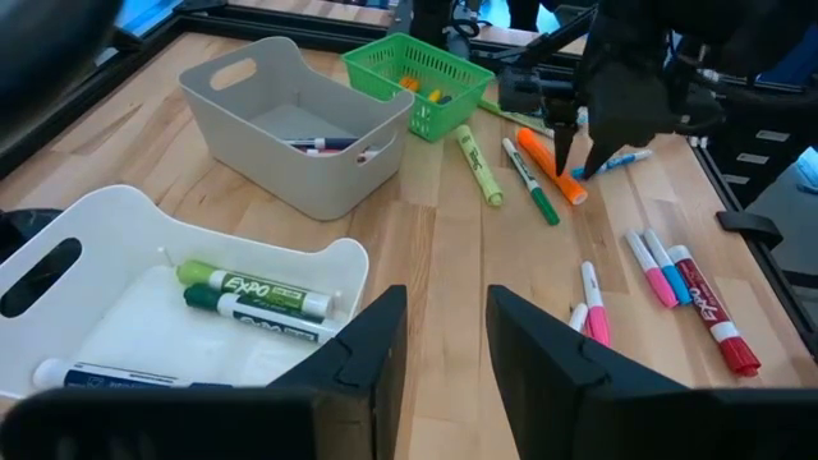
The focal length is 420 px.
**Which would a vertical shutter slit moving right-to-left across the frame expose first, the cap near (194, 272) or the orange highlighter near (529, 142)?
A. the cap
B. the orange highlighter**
B.

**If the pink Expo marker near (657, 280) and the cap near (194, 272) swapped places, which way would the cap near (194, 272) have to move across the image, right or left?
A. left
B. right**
B.

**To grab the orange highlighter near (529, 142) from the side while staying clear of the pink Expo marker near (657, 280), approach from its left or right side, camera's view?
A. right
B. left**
B.

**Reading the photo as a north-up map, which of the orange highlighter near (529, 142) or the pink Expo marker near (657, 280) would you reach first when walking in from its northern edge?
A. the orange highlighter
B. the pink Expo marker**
A.

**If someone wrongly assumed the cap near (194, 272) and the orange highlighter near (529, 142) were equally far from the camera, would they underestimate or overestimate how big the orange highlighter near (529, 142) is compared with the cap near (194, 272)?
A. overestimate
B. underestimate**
B.

